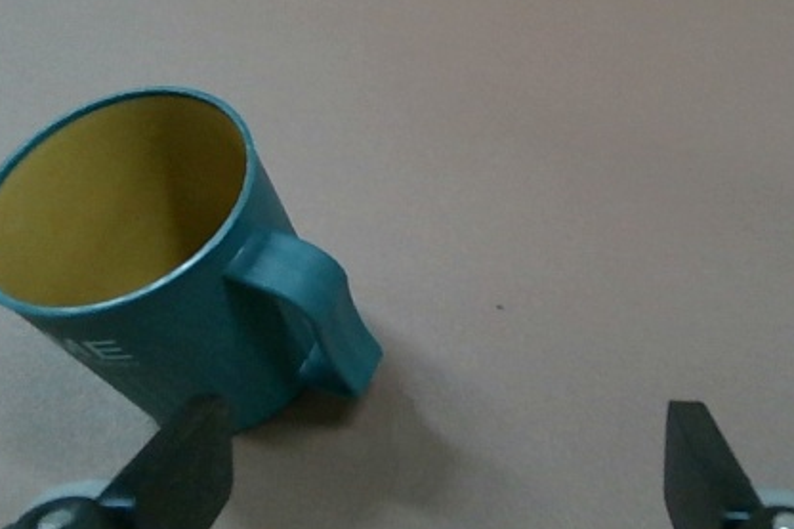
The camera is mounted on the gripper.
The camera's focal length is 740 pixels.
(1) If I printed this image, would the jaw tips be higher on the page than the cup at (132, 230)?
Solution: nope
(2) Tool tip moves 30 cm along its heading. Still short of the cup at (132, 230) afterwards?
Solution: nope
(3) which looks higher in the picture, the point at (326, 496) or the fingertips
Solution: the fingertips
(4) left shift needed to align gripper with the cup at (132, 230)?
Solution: yep
